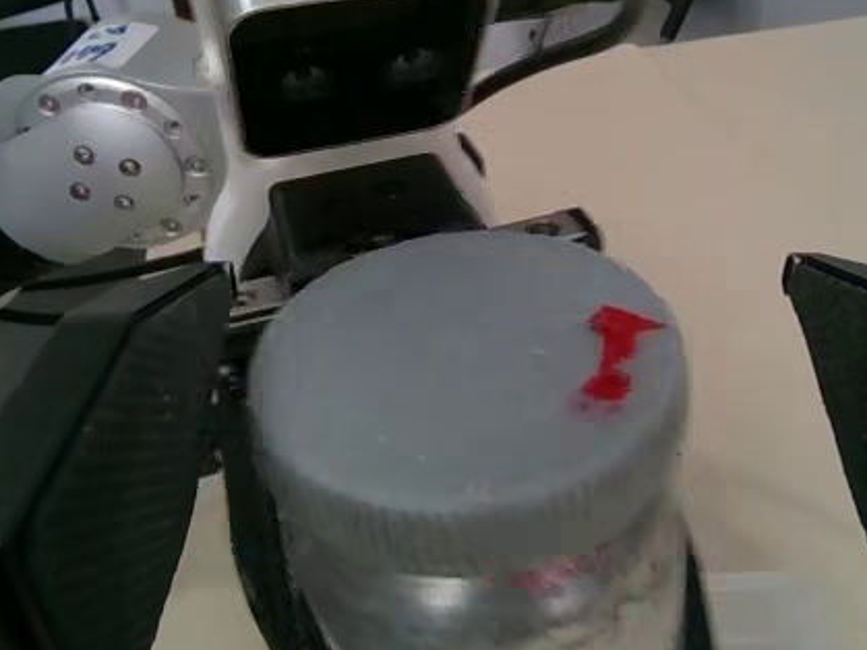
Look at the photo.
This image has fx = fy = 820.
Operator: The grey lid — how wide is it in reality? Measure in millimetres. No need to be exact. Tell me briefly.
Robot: About 40 mm, judging by the image.
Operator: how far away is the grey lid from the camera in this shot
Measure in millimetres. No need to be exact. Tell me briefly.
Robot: It's 72 mm away.
